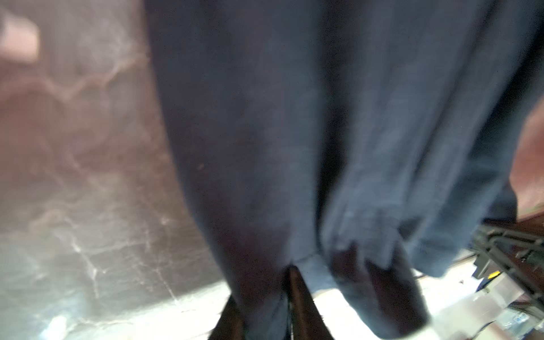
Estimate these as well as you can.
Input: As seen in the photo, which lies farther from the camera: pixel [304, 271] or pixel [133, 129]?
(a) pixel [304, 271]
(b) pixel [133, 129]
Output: a
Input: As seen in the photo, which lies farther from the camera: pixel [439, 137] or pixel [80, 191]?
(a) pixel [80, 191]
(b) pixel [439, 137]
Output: b
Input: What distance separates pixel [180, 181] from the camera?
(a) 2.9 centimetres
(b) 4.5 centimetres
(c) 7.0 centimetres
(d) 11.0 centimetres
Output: c
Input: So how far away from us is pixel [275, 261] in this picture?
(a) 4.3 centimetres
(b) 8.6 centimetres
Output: b
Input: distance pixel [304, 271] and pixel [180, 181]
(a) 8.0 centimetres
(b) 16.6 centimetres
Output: a
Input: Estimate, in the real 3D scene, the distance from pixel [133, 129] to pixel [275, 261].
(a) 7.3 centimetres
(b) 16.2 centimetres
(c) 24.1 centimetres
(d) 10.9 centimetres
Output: a
